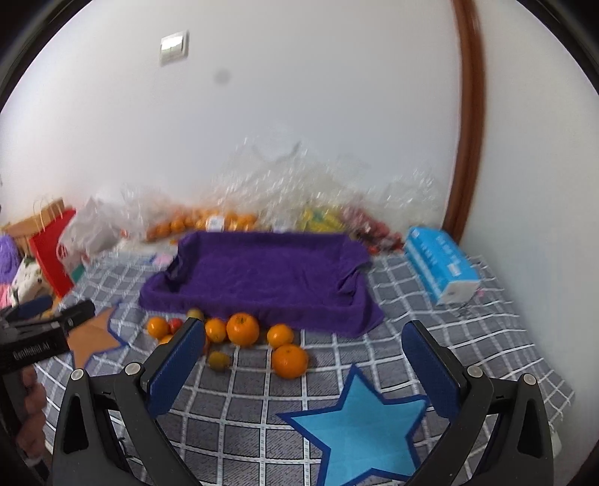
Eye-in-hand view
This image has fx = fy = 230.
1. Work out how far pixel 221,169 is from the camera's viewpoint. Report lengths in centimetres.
Close to 48.7cm.
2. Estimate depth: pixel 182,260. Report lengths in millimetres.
Roughly 391mm from the viewpoint.
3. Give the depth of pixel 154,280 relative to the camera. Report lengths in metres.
It's 0.322m away.
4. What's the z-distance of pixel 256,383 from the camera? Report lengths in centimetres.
Roughly 23.5cm from the viewpoint.
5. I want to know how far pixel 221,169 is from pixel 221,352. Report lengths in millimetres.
Best guess: 404mm.
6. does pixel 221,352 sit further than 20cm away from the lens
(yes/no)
yes
